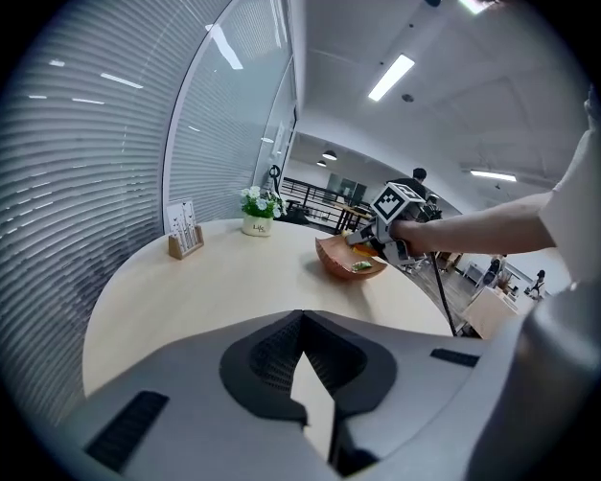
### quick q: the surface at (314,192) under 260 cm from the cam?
Nope

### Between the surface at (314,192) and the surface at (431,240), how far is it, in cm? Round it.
I'd say 379 cm.

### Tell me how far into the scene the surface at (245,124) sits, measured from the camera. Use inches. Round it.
The camera is 33 in from the surface at (245,124).

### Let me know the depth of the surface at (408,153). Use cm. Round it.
The depth is 285 cm.

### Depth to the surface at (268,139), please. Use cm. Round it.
Somewhere near 145 cm.

